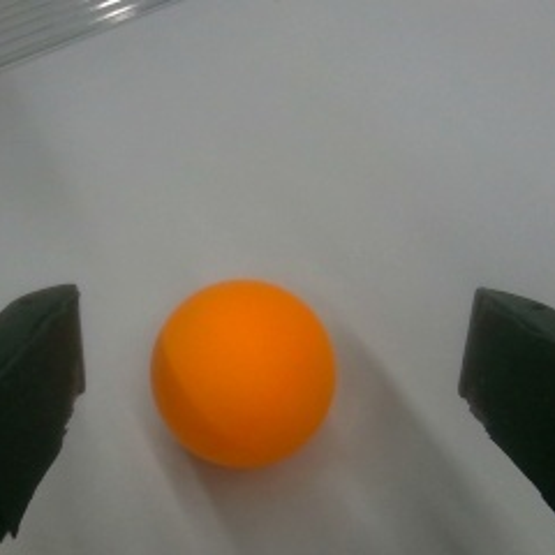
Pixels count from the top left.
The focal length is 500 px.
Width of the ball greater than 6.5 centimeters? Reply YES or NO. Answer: NO
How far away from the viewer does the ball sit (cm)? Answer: 9.6
